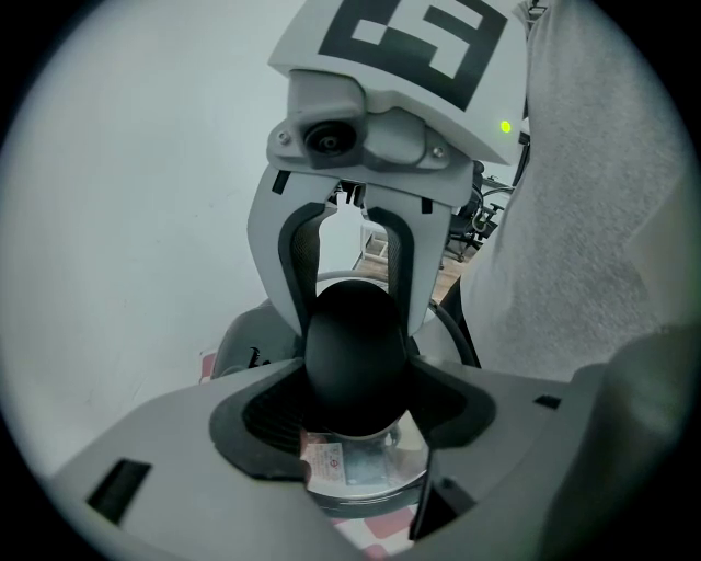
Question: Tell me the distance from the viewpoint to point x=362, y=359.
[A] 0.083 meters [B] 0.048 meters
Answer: [A]

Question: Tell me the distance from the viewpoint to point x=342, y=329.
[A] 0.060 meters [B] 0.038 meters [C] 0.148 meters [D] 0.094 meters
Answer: [D]

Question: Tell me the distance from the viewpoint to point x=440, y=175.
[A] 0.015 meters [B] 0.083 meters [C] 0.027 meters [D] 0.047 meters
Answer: [B]

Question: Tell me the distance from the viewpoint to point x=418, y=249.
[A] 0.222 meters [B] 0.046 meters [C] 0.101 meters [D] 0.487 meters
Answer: [C]

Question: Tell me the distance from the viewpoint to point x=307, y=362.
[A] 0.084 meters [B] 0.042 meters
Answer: [A]

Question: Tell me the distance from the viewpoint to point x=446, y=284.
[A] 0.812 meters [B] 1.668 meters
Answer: [B]

